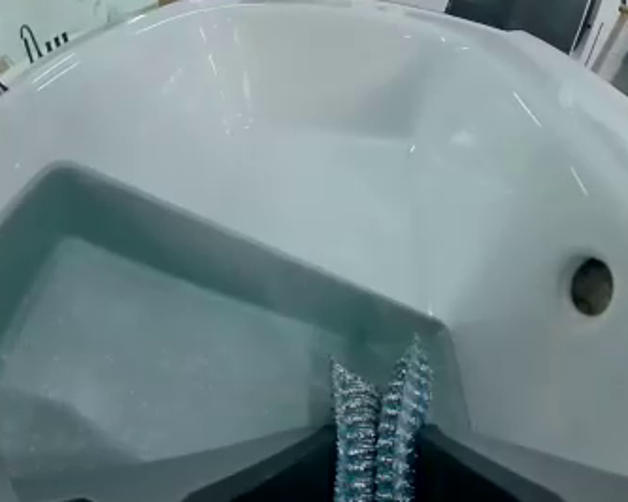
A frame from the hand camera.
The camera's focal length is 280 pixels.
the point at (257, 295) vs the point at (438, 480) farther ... The point at (257, 295)
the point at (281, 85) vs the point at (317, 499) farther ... The point at (281, 85)
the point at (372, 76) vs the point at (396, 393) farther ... The point at (372, 76)
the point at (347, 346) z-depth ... 6 in
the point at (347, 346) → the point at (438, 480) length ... 3 in
